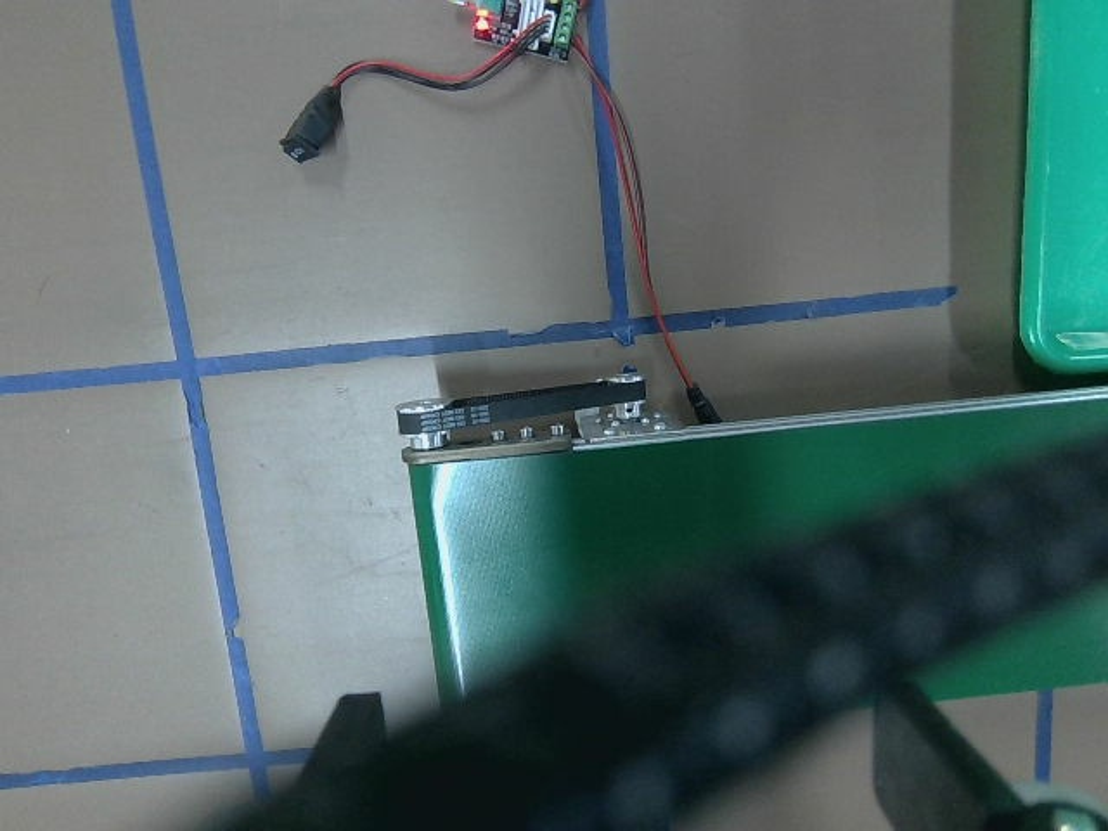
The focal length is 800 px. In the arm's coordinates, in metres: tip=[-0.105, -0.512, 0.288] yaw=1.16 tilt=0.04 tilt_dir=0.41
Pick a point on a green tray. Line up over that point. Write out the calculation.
Green tray: at (1063, 298)
Going straight down, the gripper lands at: (618, 695)
Offset right in the image: about 0.272 m
Offset up in the image: about 0.077 m
Image right, in the arm's axes = (cos(yaw), sin(yaw)) = (cos(1.16), sin(1.16)) = (0.399, 0.917)
Image up, in the arm's axes = (-sin(yaw), cos(yaw)) = (-0.917, 0.399)
Move = offset right * image right + offset up * image up = 0.272 * (0.399, 0.917) + 0.077 * (-0.917, 0.399) = (0.038, 0.280) m
Target = tip + move = (-0.105, -0.512) + (0.038, 0.280) = (-0.067, -0.232) m
Length of the move = sqrt(0.038^2 + 0.280^2) = 0.283 m
Lined up already (within 0.02 m)? 0.283 >= 0.02, so no
